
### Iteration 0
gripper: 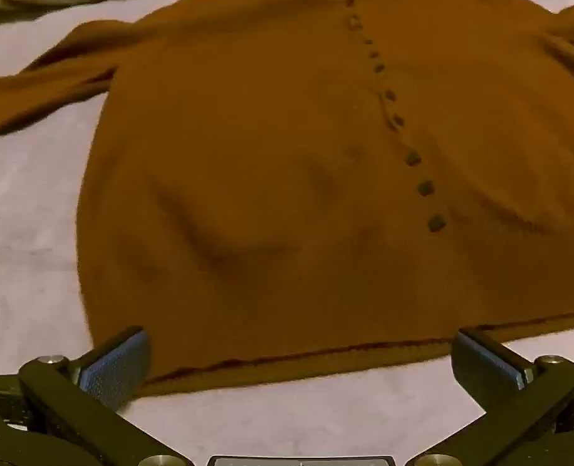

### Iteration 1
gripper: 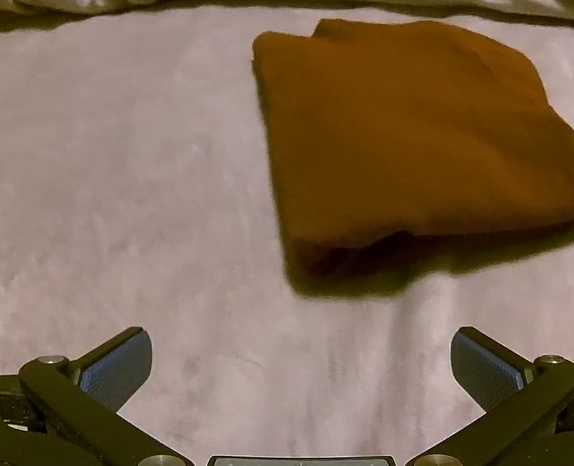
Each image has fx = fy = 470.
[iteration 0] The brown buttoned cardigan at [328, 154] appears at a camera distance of 319 mm.
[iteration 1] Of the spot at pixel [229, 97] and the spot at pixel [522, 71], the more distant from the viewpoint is the spot at pixel [229, 97].
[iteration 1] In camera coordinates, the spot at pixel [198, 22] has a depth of 498 mm.
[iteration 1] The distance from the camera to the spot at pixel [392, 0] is 477 mm.
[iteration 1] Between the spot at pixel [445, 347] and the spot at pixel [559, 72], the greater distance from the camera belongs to the spot at pixel [559, 72].
